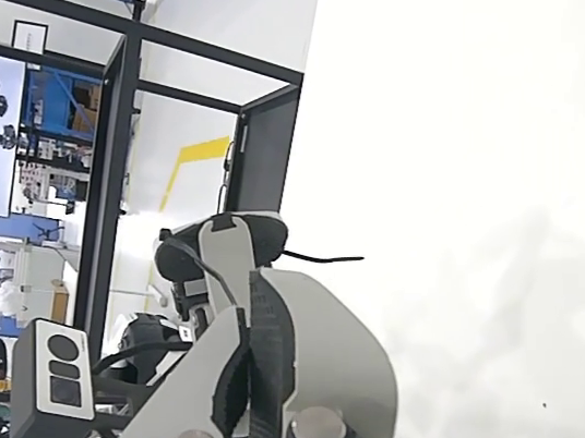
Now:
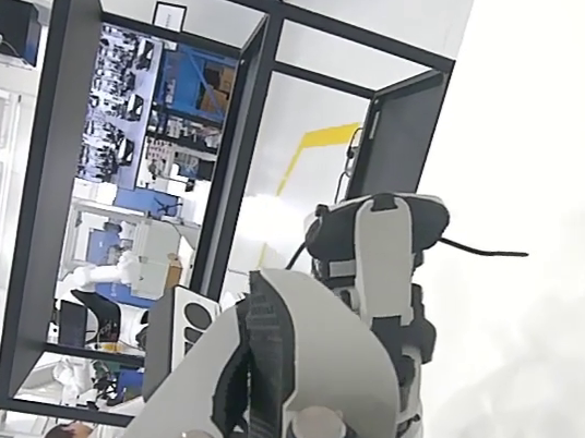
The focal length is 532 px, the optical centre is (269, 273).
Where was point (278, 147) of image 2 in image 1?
[156, 164]
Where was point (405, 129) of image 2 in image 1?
[272, 141]
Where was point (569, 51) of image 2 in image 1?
[401, 64]
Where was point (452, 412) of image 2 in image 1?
hidden
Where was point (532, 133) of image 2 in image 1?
[376, 140]
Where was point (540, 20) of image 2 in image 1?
[376, 35]
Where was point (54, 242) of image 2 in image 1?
out of view
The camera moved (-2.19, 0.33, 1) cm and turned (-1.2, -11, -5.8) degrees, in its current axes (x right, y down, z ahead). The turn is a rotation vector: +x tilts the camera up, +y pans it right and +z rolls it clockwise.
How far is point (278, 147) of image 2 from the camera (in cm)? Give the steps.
Match in image 1: (156, 164)
Lens distortion: small
With the camera's turn undone = (156, 164) rotated by (1.2, 11, 5.8) degrees = (271, 149)
Shift in x = 271 - 278 = -7 px, too small to triangulate
Depth ≈ 370.6 cm
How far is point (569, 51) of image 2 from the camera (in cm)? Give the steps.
Match in image 1: (401, 64)
Lens distortion: too large to triangulate
Depth ≈ 40.0 cm
